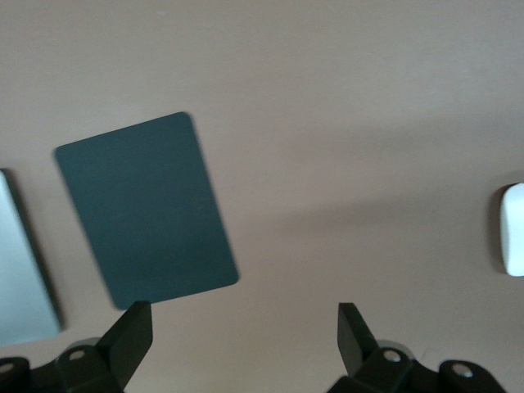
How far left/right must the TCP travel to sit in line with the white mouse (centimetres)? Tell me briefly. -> 28.3 centimetres to the right, approximately.
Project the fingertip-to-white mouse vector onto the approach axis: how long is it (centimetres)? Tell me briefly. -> Around 18.7 centimetres forward.
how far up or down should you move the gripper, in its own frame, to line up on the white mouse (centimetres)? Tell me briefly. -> Just 3.9 centimetres up.
